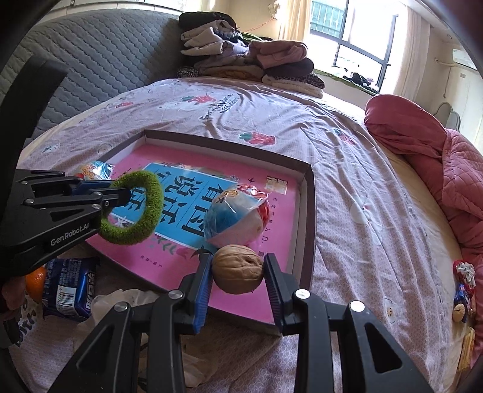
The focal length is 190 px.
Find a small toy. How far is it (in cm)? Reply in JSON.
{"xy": [237, 216], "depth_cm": 14.1}
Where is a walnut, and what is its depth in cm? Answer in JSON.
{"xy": [237, 267], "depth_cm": 10.2}
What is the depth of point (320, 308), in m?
0.063
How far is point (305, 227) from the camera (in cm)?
18.9
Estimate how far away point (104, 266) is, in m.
0.140
